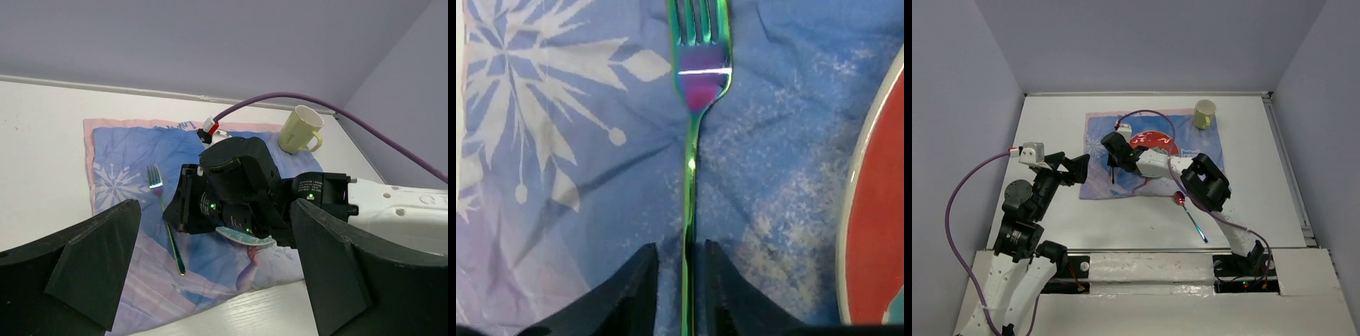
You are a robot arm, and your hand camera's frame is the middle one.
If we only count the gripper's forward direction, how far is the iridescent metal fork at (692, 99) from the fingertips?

The iridescent metal fork at (692, 99) is 41 mm ahead.

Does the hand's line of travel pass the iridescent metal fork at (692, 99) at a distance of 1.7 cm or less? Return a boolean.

False

